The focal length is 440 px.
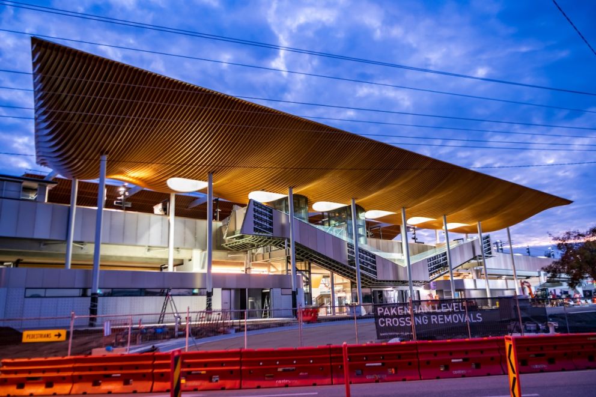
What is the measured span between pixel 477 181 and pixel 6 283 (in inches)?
1769

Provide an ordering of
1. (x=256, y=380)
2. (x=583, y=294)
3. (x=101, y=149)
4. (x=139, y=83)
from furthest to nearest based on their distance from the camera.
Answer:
1. (x=583, y=294)
2. (x=101, y=149)
3. (x=139, y=83)
4. (x=256, y=380)

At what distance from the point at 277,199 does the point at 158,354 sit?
34255 millimetres

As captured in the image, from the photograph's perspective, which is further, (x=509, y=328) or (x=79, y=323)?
(x=79, y=323)

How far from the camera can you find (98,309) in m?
30.9

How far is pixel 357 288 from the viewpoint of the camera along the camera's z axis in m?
47.2

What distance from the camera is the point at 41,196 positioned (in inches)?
1451

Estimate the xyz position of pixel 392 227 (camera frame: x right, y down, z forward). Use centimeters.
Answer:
(1590, 495, 7350)

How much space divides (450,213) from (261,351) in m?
52.2

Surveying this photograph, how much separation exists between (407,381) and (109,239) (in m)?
34.5

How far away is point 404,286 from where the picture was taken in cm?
5447

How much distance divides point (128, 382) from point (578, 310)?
40.0 m

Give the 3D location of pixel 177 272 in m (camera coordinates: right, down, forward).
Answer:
(-9.72, 6.01, 35.31)

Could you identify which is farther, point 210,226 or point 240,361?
point 210,226

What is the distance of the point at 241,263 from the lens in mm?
50594

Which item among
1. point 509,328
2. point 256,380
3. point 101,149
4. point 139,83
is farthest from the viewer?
point 101,149

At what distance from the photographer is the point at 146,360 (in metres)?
11.4

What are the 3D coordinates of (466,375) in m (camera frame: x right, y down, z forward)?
(4.51, 4.75, 11.71)

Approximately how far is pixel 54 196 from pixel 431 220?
4811 centimetres

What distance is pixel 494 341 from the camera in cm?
1187

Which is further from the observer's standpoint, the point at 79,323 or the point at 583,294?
the point at 583,294

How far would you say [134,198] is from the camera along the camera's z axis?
48344 millimetres

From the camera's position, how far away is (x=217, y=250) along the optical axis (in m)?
47.0
